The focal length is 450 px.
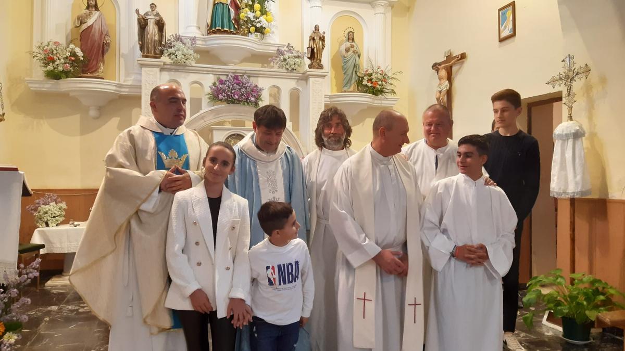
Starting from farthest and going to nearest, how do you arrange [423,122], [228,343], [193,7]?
1. [193,7]
2. [423,122]
3. [228,343]

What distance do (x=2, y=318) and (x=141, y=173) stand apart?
112 centimetres

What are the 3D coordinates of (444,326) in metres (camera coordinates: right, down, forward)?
(0.86, 0.99, 2.97)

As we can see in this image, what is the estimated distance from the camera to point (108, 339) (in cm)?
438

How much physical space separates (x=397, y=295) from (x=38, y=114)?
24.2ft

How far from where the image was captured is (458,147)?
3064 mm

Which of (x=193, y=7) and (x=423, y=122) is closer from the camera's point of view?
(x=423, y=122)

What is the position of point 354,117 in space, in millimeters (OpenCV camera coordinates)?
(881, -1200, 9430)

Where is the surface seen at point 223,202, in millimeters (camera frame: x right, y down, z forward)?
(-522, 156, 2670)

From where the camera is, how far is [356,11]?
9398 millimetres

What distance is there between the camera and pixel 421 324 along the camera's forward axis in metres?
2.91

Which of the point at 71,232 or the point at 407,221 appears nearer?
the point at 407,221

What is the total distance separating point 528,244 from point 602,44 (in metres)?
2.88

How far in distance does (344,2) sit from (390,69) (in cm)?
168

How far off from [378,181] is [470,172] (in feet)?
2.01

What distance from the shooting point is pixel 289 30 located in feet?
29.7

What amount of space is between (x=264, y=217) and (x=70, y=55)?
6695mm

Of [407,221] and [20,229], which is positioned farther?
[20,229]

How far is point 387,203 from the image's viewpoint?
298 centimetres

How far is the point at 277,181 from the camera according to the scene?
3166 millimetres

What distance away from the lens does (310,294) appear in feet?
8.73

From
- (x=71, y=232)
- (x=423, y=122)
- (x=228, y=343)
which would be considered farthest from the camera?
(x=71, y=232)

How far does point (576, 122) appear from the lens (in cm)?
476
